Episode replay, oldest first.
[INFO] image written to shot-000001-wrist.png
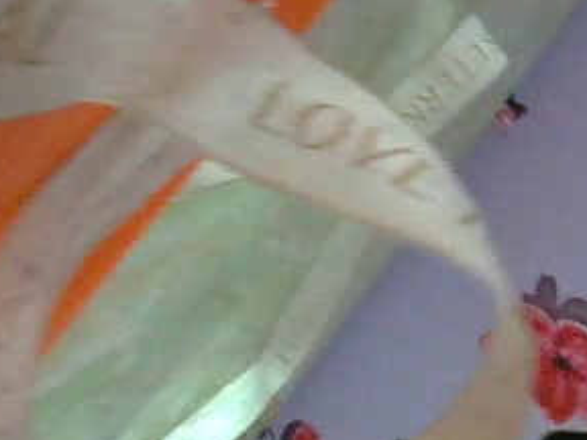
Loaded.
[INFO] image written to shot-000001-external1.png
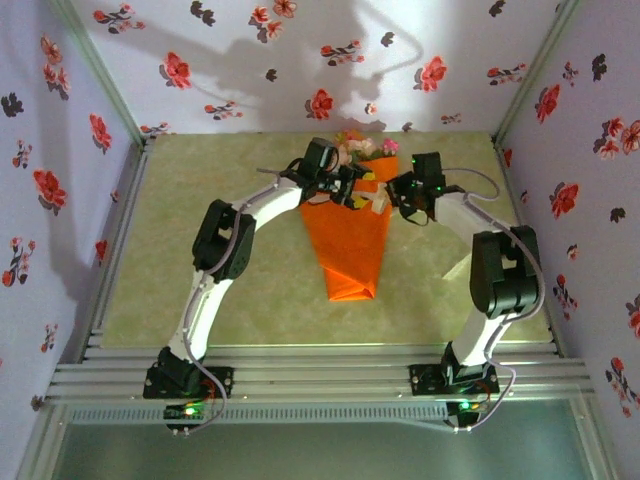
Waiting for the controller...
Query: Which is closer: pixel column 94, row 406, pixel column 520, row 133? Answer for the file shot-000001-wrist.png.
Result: pixel column 94, row 406
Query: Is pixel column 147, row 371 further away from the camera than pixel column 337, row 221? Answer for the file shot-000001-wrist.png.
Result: no
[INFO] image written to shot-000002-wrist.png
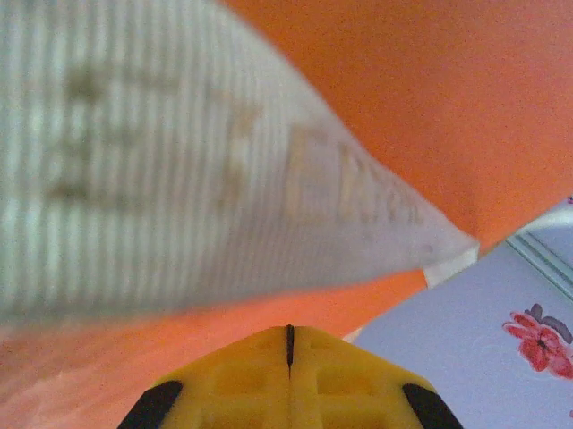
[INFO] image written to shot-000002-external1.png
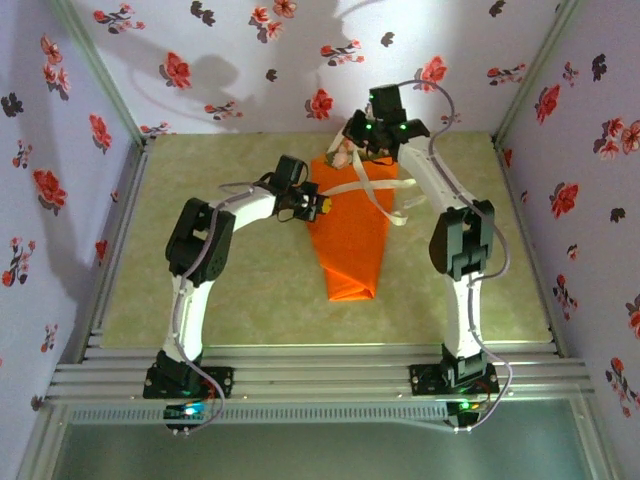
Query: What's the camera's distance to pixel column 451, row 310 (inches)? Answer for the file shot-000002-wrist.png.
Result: 24.2 in
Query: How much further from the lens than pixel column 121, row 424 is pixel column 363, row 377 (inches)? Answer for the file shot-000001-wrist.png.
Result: 10.5 in
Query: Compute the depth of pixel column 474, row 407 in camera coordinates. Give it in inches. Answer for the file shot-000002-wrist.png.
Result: 22.2 in
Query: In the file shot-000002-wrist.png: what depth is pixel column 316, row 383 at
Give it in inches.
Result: 2.6 in
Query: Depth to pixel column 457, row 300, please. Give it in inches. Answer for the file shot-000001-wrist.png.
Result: 22.3 in
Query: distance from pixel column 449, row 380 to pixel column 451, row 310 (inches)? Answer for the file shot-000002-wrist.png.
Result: 4.5 in
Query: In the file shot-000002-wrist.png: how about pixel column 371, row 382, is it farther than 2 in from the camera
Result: yes
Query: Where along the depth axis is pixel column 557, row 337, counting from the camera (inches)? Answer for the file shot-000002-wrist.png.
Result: 22.2 in
